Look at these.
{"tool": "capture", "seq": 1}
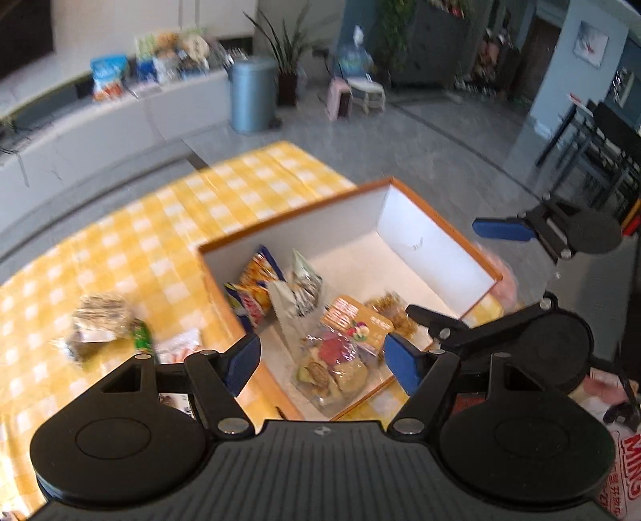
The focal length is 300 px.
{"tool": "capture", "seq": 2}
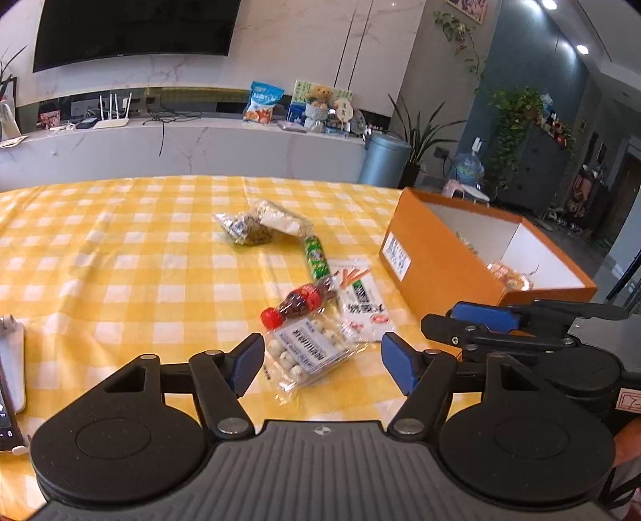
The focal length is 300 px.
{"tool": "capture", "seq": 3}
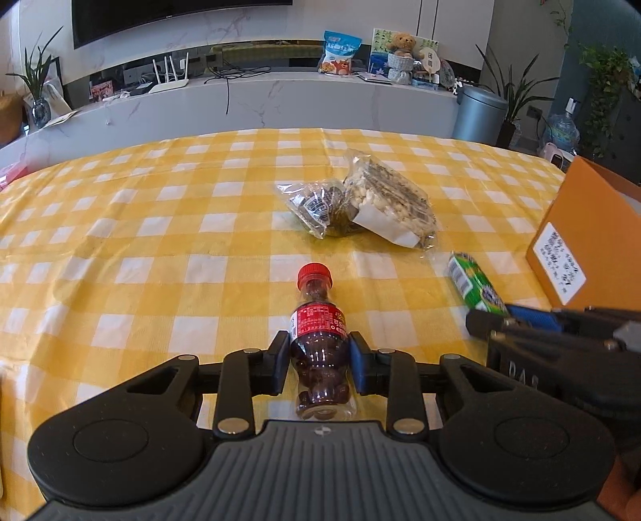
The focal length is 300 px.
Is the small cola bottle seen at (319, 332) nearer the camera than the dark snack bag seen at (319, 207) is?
Yes.
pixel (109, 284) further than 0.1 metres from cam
Yes.
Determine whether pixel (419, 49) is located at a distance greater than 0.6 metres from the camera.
Yes.
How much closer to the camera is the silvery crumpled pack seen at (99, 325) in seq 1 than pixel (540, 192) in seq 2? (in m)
2.271 metres.
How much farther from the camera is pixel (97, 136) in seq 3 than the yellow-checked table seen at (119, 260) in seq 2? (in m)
0.817 metres.
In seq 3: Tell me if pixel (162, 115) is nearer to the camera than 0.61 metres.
No.
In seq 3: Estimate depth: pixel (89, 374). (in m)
~0.138 metres.
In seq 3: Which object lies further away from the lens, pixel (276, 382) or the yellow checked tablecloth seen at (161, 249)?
The yellow checked tablecloth seen at (161, 249).
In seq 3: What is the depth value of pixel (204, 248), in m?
~0.222 metres.
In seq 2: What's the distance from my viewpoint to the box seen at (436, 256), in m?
~0.314 metres.
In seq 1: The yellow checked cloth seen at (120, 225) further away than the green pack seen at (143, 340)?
Yes.
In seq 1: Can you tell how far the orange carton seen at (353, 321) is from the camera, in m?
~0.295 metres.
